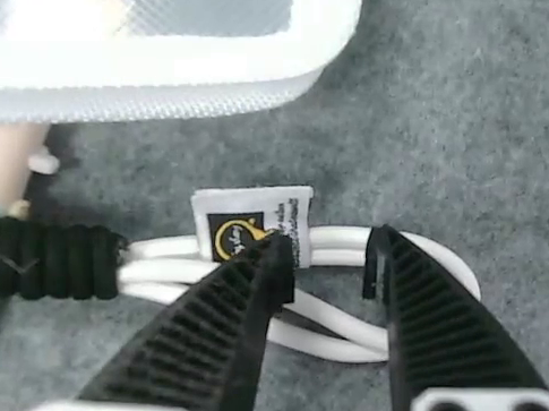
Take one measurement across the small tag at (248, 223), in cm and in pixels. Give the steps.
Real span: about 2.8 cm
Opposite edges: (196, 221), (308, 226)
Span in pixels = sqrt((308 - 196)^2 + (226 - 221)^2) = 112 px
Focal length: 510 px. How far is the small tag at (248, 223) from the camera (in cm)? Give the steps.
Distance from the camera = focal length * real span / span in pixels = 510 * 2.8 / 112 = 12.8 cm
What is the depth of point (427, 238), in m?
0.14
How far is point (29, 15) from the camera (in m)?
0.13
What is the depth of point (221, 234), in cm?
13.1
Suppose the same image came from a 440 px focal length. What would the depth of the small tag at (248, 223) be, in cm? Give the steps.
Distance from the camera = focal length * real span / span in pixels = 440 * 2.8 / 112 = 11.0 cm
